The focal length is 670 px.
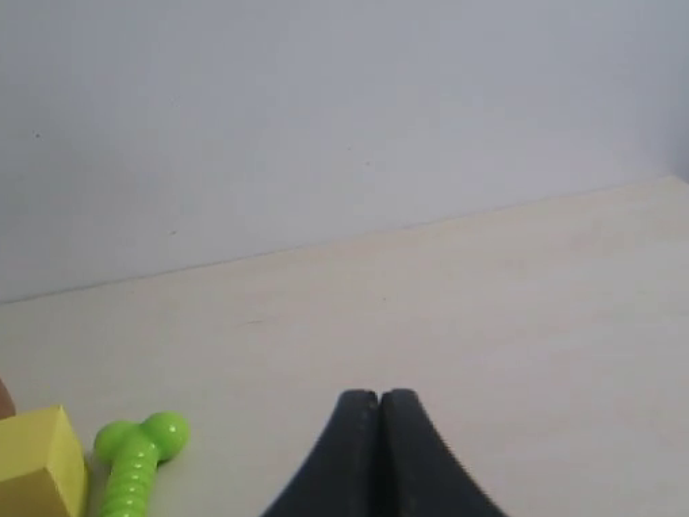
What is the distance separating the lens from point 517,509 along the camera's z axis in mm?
357

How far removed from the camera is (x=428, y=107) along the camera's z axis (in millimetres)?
653

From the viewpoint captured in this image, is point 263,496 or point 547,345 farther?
point 547,345

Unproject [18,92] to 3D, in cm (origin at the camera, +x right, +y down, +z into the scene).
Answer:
(-28.5, -14.6, 60.3)

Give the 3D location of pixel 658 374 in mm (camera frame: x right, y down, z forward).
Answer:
(208, 77, 437)

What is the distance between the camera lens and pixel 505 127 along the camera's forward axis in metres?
0.673

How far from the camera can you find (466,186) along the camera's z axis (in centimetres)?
69.7

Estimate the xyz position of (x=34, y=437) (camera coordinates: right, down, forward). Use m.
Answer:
(-0.175, 0.101, 0.389)

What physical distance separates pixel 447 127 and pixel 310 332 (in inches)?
10.20

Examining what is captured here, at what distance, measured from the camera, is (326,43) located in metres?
0.614

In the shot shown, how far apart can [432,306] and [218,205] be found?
0.250m

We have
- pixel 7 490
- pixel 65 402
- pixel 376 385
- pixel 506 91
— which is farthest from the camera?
pixel 506 91

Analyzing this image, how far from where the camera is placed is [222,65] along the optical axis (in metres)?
0.612

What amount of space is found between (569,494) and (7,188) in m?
0.553

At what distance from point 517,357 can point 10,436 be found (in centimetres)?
32.7

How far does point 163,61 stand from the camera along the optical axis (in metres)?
0.605

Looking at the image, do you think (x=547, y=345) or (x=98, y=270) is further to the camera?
(x=98, y=270)

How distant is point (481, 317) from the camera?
53.0 cm

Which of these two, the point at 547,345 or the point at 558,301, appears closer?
the point at 547,345

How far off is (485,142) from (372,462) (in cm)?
61.9

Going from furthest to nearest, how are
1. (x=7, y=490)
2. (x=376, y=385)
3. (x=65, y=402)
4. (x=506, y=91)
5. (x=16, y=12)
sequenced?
(x=506, y=91), (x=16, y=12), (x=65, y=402), (x=376, y=385), (x=7, y=490)

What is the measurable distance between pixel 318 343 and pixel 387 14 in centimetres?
30.6

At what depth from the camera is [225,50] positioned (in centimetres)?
60.7
